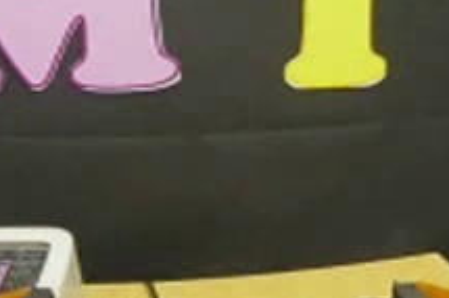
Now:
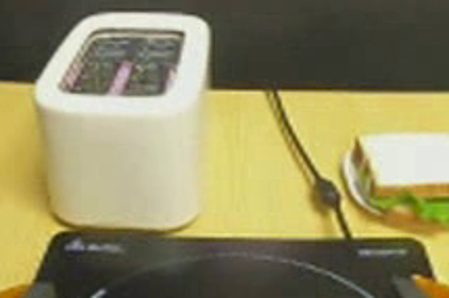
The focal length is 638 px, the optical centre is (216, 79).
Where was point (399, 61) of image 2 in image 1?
[266, 247]
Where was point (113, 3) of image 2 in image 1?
out of view
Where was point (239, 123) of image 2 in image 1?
out of view
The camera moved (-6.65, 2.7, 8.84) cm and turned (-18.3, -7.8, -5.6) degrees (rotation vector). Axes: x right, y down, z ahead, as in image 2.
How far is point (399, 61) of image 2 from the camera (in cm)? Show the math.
In image 1: (266, 247)
Lens distortion: too large to triangulate
Estimated depth ≈ 85.6 cm
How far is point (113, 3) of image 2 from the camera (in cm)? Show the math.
In image 1: out of view, so can't triangulate
Estimated depth ≈ 79.2 cm
